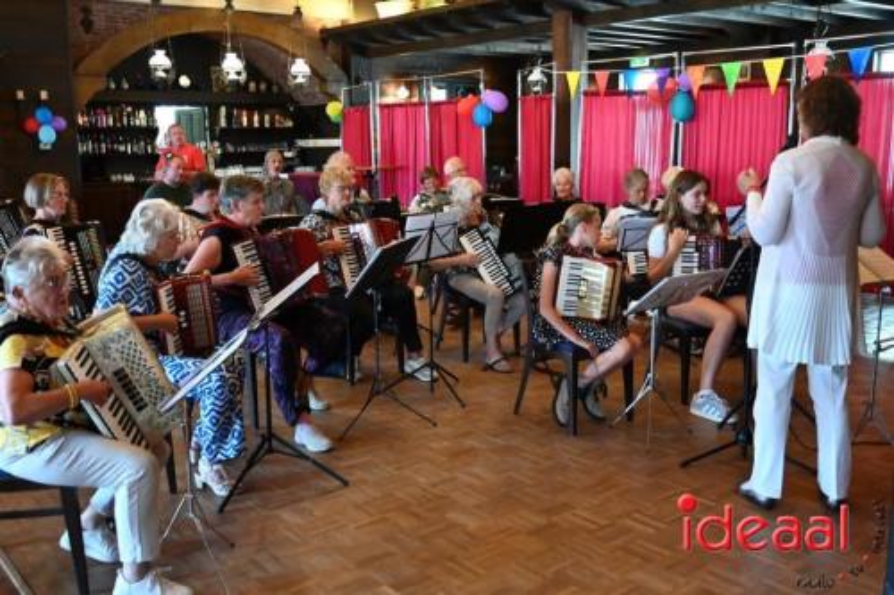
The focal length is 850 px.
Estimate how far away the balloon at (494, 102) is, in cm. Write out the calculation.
Endpoints: (480, 100), (508, 100)
Real size ≈ 31.6 cm
Apparent size = 508 − 480 = 28 px
Distance = focal length × real size ÷ apparent size = 850 × 31.6 ÷ 28 = 959.3 cm
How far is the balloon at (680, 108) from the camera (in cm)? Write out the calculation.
Endpoints: (682, 89), (682, 123)
Real size ≈ 30.5 cm
Apparent size = 123 − 89 = 34 px
Distance = focal length × real size ÷ apparent size = 850 × 30.5 ÷ 34 = 762.5 cm
